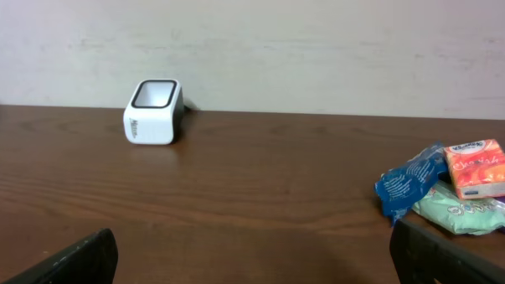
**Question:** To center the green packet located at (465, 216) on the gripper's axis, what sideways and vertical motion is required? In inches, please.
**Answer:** 9.4 inches to the right / 4.7 inches down.

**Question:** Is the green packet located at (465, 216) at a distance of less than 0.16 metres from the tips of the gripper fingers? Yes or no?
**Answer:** No.

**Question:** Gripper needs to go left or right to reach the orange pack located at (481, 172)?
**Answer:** Right.

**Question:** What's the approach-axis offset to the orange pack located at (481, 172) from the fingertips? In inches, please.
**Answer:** 8.2 inches.

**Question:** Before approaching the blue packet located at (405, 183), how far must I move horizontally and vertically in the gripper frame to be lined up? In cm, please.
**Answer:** 18.4 centimetres to the right / 9.7 centimetres down.

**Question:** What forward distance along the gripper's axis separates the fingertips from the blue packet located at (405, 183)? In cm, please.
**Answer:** 20.1 centimetres.

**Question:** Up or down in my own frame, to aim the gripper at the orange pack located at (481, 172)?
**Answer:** Down.

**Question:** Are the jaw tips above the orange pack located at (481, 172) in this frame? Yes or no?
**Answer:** No.

